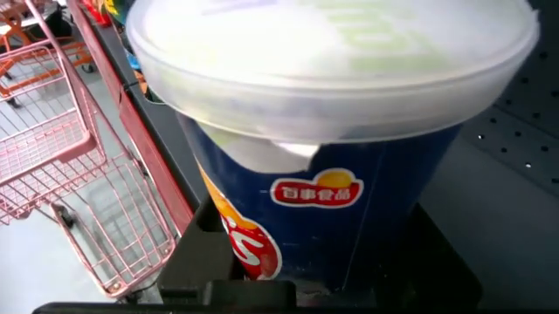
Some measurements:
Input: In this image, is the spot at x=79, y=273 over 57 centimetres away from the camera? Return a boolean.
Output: True
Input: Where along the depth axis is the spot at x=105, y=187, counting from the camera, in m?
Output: 1.383 metres
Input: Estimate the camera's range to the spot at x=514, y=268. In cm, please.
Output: 23.7 centimetres
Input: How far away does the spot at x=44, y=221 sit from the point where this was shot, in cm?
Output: 130.3 centimetres
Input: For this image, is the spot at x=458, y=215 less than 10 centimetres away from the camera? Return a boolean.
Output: False
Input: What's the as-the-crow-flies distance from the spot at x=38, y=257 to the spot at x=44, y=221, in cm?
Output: 17.7 centimetres
